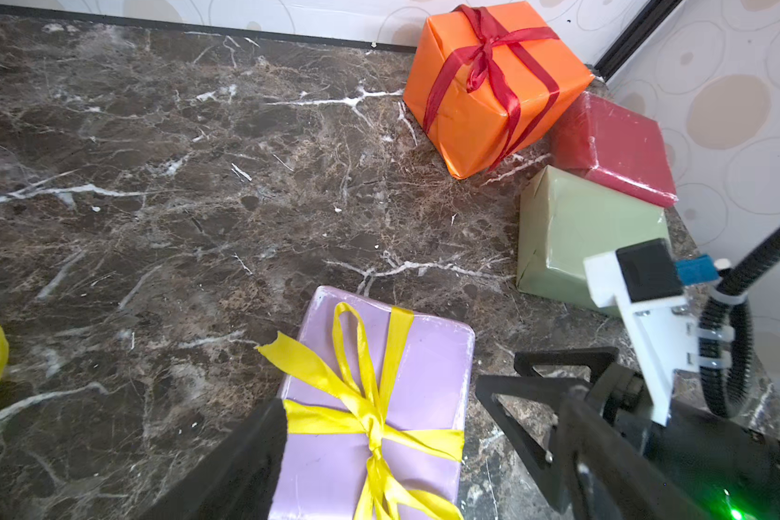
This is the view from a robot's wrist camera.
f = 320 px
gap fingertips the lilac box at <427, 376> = 14 cm
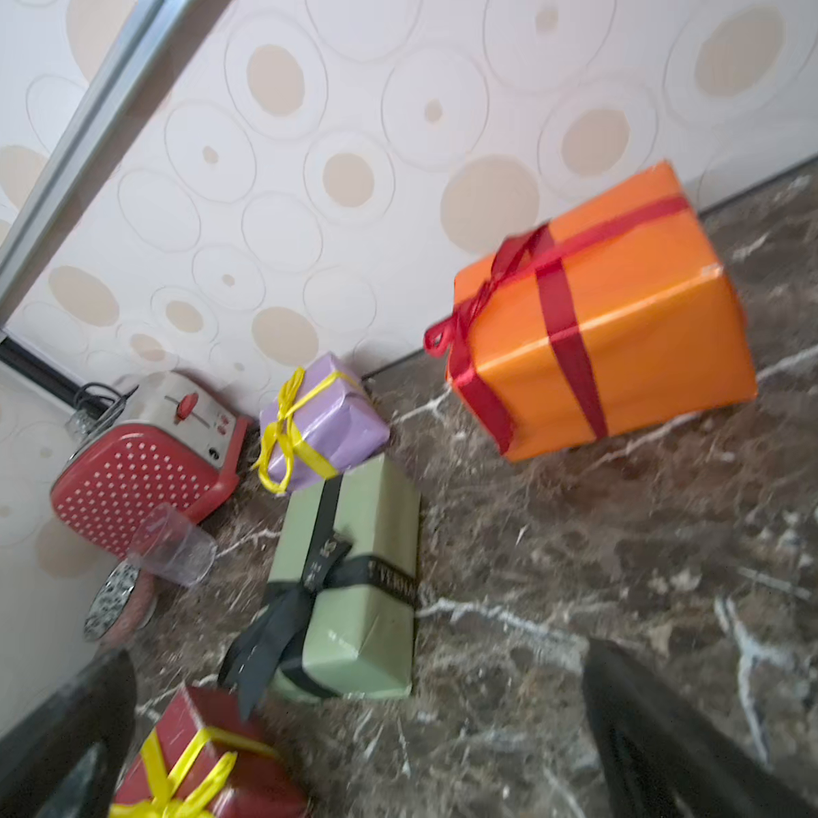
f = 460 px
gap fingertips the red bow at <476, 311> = 31 cm
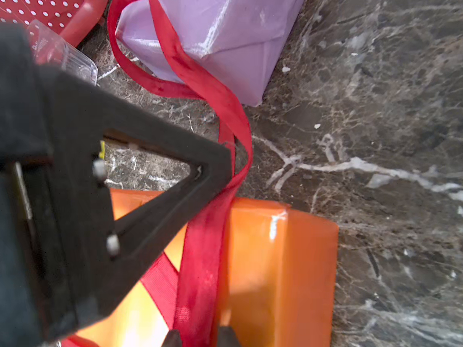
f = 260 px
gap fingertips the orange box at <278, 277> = 4 cm
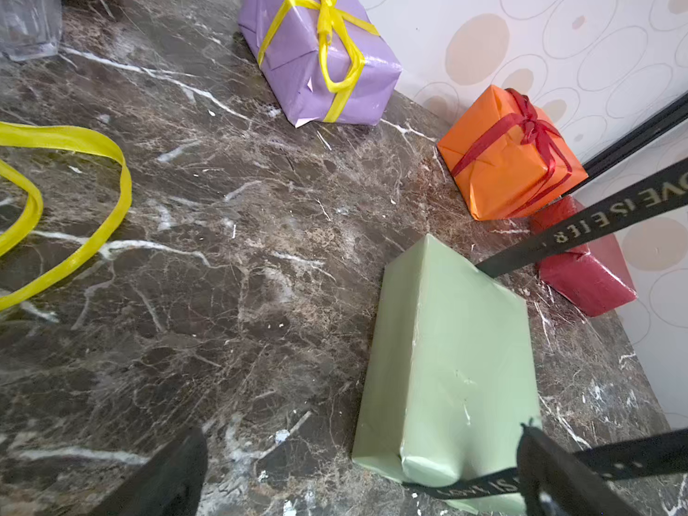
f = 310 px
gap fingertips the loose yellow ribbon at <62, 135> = 25 cm
